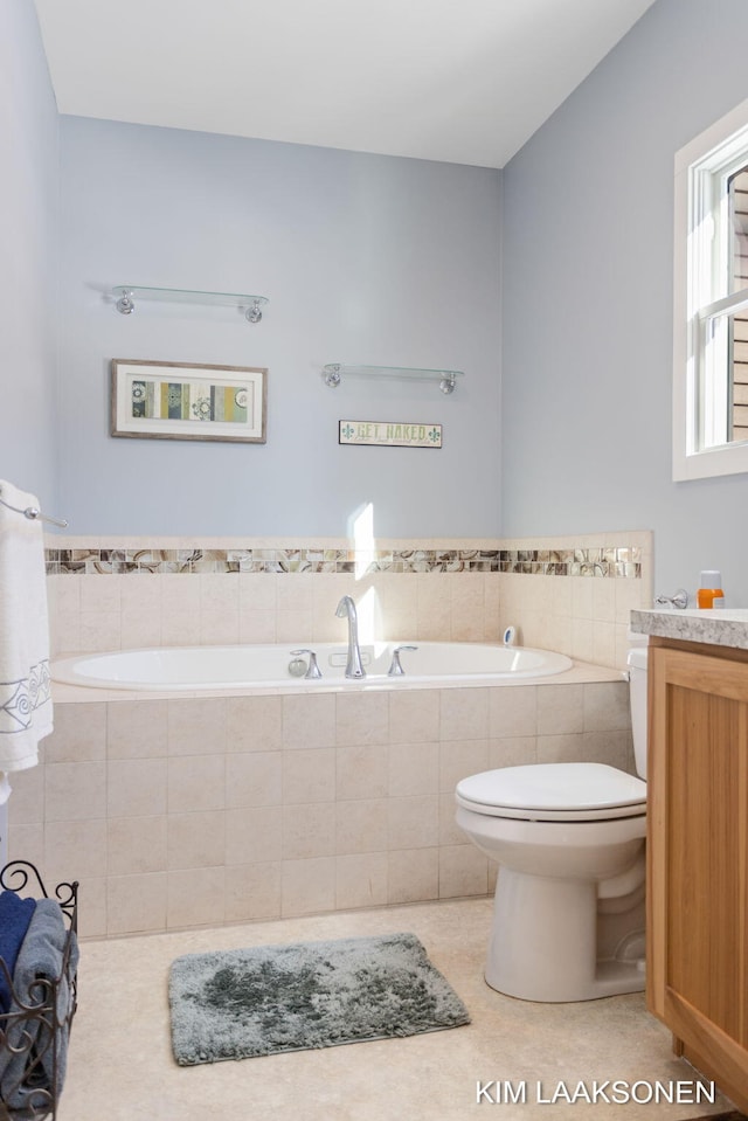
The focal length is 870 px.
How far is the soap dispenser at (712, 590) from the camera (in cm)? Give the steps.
Edges: (710, 570), (710, 609)
Actual size ~ 9.6 cm
Apparent size = 609 - 570 = 39 px
Distance = focal length * actual size / apparent size = 870 * 9.6 / 39 = 214.2 cm
